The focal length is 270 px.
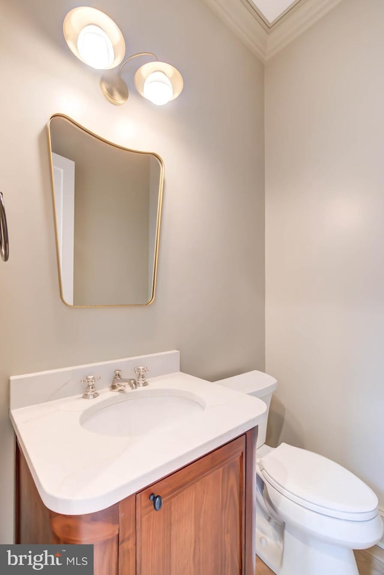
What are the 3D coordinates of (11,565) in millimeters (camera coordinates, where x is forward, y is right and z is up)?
(599, -401, -619)

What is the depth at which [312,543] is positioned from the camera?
3.49ft

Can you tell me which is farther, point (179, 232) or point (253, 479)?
point (179, 232)

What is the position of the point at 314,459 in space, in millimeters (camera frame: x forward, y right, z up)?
(1225, 555, -782)

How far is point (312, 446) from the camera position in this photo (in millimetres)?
1572

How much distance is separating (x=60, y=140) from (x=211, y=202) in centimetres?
78

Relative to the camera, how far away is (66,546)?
0.51 metres

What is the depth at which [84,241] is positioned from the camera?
1044 millimetres

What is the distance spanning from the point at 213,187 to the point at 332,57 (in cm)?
99

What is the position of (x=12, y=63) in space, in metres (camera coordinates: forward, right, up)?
(0.88, -0.59, 0.73)

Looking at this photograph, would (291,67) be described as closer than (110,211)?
No

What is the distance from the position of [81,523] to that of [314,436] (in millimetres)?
1478

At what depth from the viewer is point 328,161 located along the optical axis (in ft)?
5.02

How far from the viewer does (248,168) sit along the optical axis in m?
1.72

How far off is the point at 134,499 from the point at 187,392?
1.59 ft

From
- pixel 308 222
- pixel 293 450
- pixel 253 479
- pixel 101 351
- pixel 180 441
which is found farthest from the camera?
pixel 308 222

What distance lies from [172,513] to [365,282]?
1326 millimetres

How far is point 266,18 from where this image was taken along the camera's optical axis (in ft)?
5.36

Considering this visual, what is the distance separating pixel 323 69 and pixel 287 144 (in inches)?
16.1

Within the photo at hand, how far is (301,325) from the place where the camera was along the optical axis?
1.65 metres

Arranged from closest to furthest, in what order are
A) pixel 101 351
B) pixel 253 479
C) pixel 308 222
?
1. pixel 253 479
2. pixel 101 351
3. pixel 308 222

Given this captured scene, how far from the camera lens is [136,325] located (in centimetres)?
117

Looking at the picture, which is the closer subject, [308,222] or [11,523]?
[11,523]
